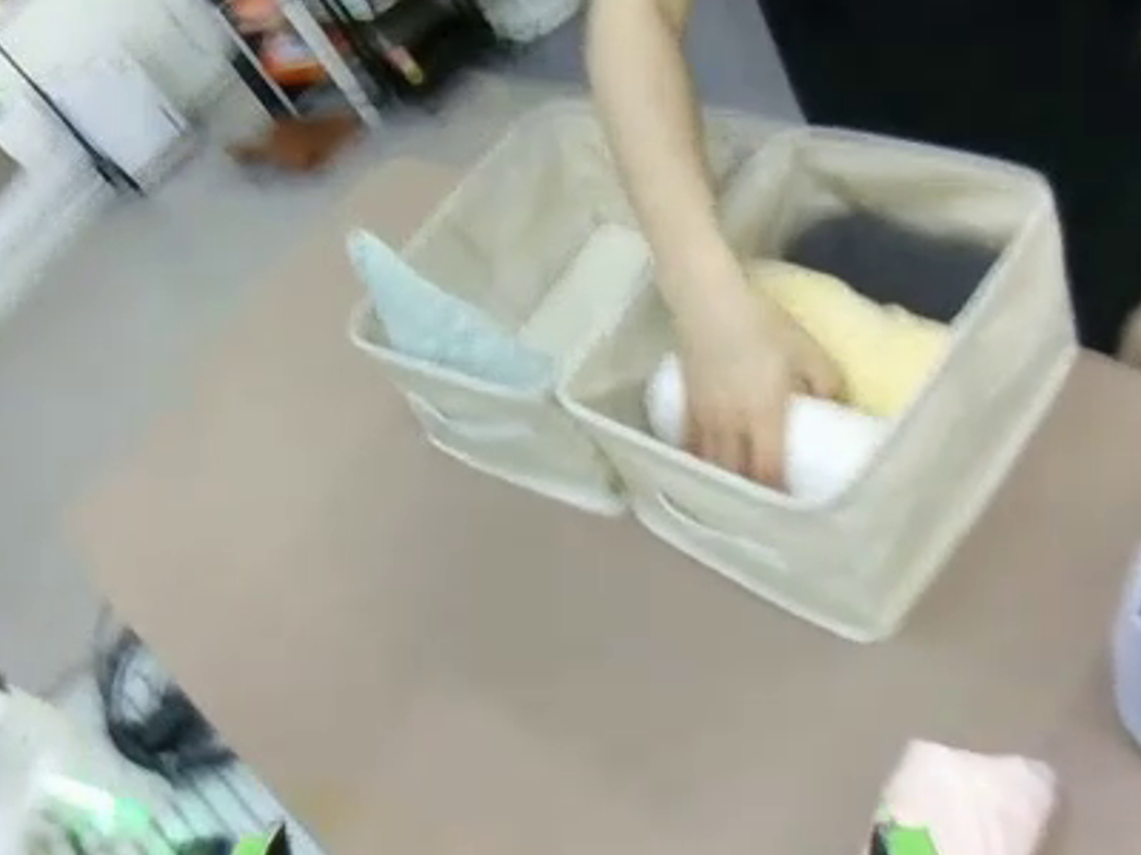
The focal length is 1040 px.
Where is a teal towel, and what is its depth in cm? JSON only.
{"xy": [429, 326], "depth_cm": 72.0}
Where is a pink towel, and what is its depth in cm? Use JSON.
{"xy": [988, 805], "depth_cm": 47.6}
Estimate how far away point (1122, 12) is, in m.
0.574
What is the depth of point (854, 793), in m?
0.574
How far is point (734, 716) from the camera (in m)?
0.632
